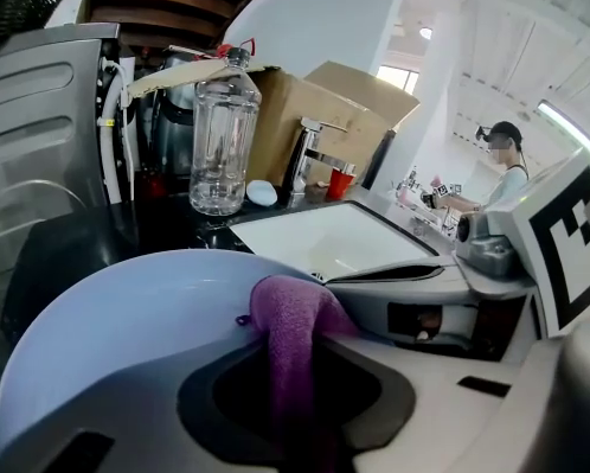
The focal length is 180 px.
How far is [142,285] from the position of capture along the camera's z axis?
0.106 metres

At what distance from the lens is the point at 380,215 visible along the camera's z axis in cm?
53.0

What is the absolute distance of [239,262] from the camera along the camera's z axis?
14.6cm

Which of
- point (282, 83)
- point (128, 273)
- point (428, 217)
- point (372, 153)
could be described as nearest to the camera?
point (128, 273)

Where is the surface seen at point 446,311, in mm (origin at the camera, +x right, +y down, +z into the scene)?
(72, 34, 66)

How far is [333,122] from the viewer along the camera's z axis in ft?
1.368

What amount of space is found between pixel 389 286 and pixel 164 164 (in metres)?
1.360

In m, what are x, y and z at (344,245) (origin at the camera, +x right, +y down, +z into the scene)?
(0.091, 0.017, 0.325)

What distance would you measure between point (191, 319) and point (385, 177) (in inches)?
71.56

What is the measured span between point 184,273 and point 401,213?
0.732m

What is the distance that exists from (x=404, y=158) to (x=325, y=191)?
4.414 ft

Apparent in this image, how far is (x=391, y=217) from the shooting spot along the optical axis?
1.807ft

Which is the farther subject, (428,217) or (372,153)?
(428,217)

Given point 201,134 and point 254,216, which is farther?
point 254,216

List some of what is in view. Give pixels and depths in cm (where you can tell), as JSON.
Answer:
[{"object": "clear plastic bottle", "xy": [222, 132]}, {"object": "pale blue plate", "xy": [113, 333]}, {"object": "dark appliance", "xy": [18, 180]}, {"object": "purple cloth", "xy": [293, 333], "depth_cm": 7.9}, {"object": "person", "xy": [512, 176]}]

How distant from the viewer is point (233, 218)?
0.264 m

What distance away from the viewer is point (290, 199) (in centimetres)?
39.2

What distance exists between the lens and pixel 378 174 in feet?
5.226
